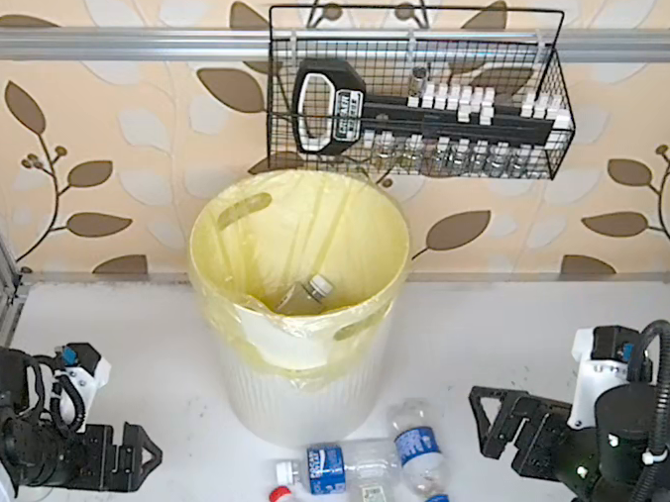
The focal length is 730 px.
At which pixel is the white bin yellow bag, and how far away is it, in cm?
(298, 276), 106.5 cm
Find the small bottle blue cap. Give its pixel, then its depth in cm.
(418, 438), 96.5 cm
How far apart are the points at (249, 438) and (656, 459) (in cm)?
62.7
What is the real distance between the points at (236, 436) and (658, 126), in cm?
74.6
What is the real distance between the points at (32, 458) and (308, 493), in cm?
41.4
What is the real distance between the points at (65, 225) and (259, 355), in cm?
52.7
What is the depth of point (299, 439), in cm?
101.3
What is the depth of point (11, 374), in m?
0.66
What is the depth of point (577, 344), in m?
0.64
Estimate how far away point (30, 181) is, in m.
1.12
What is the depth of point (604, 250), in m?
1.20
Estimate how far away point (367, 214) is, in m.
0.94
